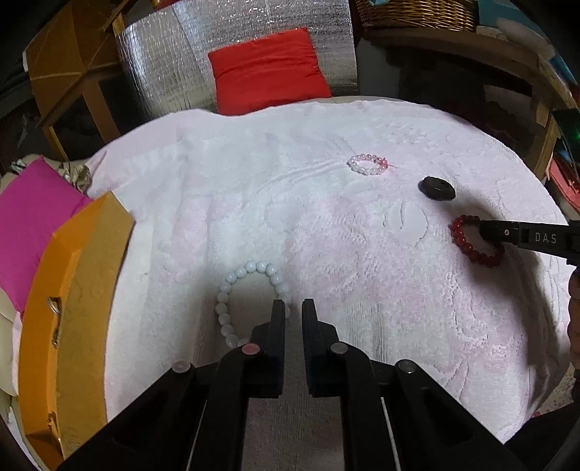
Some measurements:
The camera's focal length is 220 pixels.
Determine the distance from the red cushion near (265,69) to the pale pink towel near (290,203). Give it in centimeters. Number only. 70.3
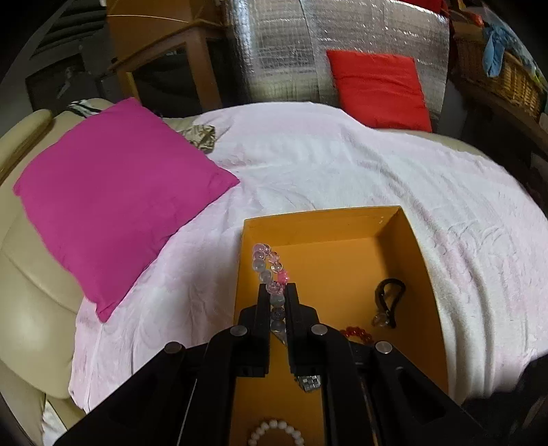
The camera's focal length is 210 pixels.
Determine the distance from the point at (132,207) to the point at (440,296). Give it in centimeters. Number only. 47.8
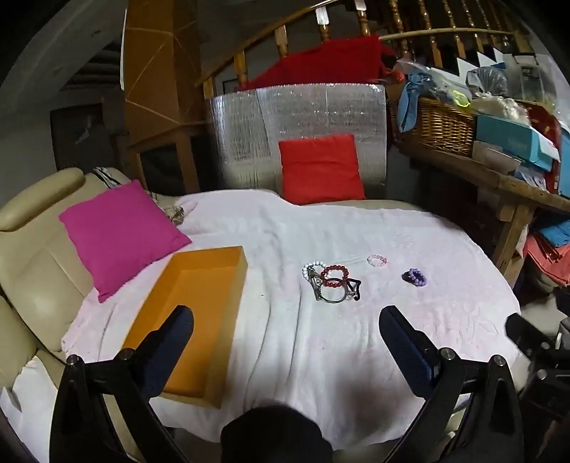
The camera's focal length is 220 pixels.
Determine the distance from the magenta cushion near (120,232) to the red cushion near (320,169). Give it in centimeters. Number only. 90.8
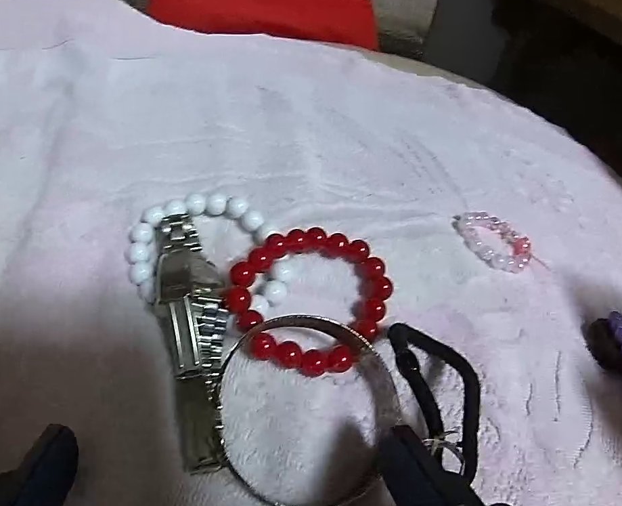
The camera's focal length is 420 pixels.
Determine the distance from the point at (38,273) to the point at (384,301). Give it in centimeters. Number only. 14.1
